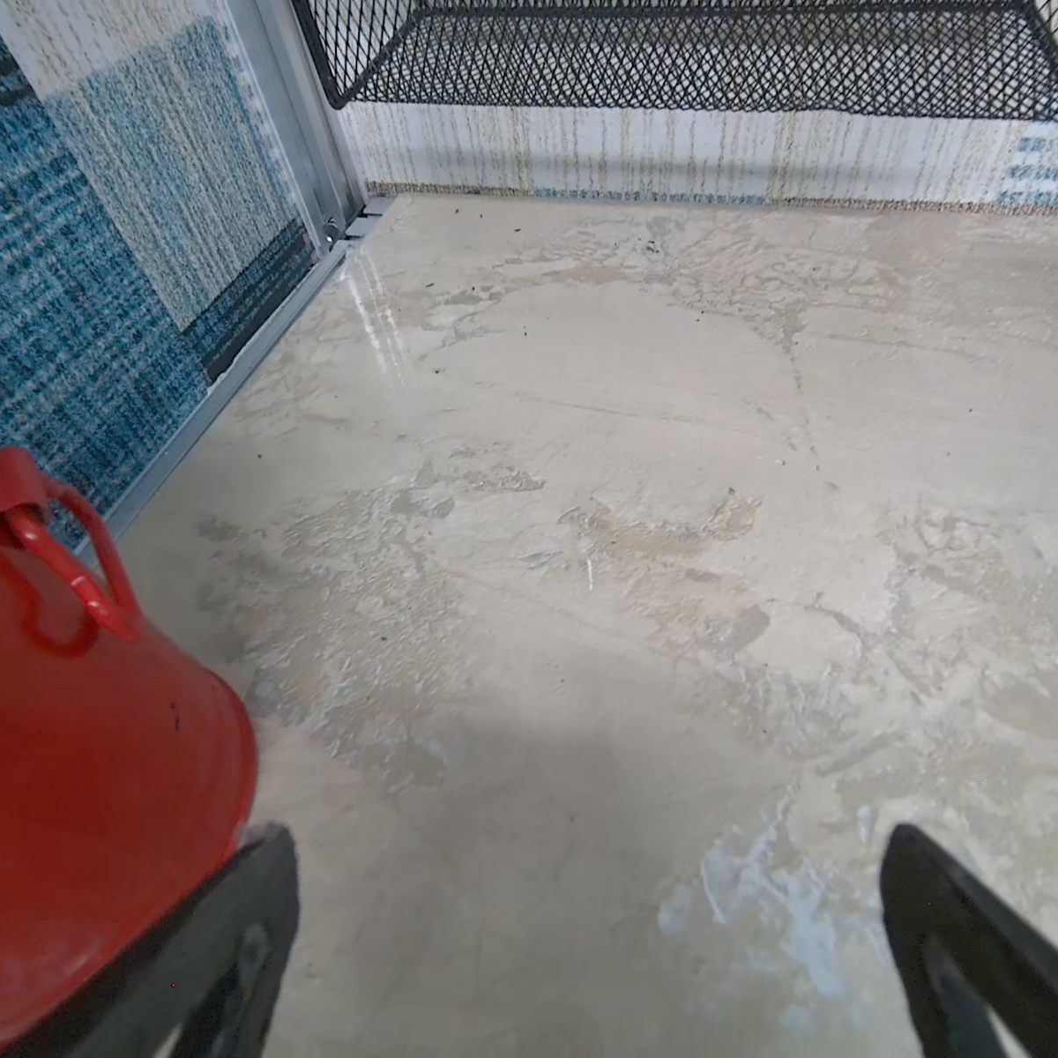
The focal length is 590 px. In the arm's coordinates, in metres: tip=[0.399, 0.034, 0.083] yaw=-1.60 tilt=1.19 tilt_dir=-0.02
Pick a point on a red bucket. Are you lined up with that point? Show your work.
Red bucket: pixel (3, 733)
Going straight down, the gripper lands at: (606, 923)
Gap right in the picture ~ -0.104 m
Gap up in the picture ~ 0.017 m
Picture right, in the arm's axes = (cos(yaw), sin(yaw)) = (cos(-1.60), sin(-1.60)) = (-0.029, -1.000)
Picture up, in the arm's axes = (-sin(yaw), cos(yaw)) = (1.000, -0.029)
Move = gap right * picture right + gap up * picture up = -0.104 * (-0.029, -1.000) + 0.017 * (1.000, -0.029) = (0.020, 0.104) m
New position = tip + move = (0.399, 0.034) + (0.020, 0.104) = (0.419, 0.138) m
Distance to move = sqrt(0.020**2 + 0.104**2) = 0.106 m
Lined up (within 0.02 m)? 0.106 >= 0.02, so no
